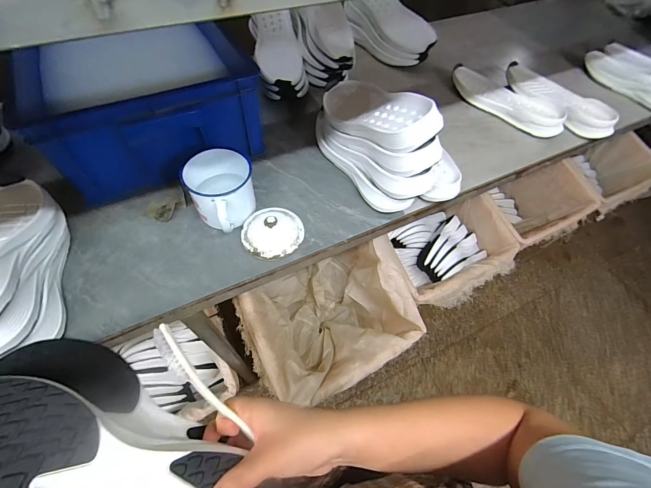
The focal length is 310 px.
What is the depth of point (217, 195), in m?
0.47
